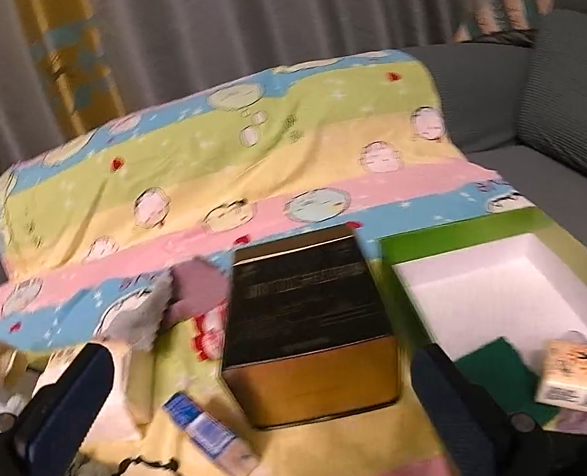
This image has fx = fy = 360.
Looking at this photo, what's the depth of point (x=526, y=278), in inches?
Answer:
It's 13.2 in away.
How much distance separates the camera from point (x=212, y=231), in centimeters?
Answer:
That's 55.7 cm.
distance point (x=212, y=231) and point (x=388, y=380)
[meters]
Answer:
Straight line: 0.391 m.
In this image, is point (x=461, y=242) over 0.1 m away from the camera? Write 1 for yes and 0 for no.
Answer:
1
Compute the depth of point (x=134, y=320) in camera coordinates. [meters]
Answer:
Point (x=134, y=320) sits about 0.329 m away.
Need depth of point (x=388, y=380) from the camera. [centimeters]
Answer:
Roughly 24.2 cm from the viewpoint.
